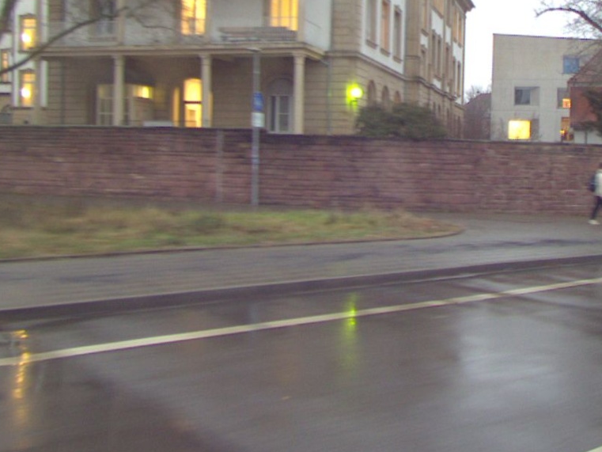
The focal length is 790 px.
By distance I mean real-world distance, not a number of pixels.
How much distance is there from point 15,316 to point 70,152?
60.8ft

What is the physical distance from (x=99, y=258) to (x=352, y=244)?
15.4 feet

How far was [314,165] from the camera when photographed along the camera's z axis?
953 inches

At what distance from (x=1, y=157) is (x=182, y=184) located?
660 centimetres

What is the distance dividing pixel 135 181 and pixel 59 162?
9.16 ft

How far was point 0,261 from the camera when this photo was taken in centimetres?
1097

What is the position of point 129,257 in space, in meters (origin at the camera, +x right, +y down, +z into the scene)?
(-2.46, 0.43, 11.68)

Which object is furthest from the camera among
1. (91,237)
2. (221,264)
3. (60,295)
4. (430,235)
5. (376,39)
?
(376,39)

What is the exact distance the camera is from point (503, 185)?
80.0 ft

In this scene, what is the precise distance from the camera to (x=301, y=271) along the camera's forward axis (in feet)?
35.8

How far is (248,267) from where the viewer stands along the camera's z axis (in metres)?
11.0

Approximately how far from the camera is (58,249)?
38.7 ft

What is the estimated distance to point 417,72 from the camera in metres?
46.2

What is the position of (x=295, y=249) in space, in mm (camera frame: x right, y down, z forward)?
(-72, 371, 13133)

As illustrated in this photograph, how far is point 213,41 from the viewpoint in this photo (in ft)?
125

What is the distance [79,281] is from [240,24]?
2683 centimetres

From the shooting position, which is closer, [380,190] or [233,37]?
[380,190]

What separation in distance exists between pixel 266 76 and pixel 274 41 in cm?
364

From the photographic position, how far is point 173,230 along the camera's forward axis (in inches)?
569

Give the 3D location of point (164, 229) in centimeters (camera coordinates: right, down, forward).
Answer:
(-238, 6, 1411)

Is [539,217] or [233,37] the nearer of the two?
[539,217]

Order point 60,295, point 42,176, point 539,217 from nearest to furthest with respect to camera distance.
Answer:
point 60,295
point 539,217
point 42,176
